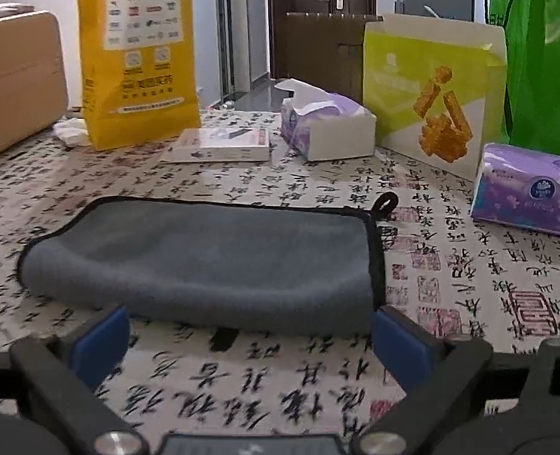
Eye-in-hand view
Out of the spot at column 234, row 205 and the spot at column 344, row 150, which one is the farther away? spot at column 344, row 150
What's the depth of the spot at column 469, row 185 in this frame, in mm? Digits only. 531
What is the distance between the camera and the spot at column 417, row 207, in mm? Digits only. 482
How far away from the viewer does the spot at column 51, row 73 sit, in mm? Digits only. 755
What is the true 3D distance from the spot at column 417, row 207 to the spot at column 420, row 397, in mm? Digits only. 434
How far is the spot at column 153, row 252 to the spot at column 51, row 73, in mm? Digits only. 592
